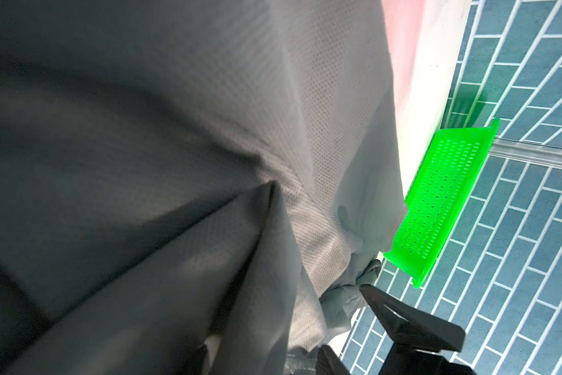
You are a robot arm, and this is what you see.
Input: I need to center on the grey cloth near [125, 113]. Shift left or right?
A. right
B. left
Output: B.
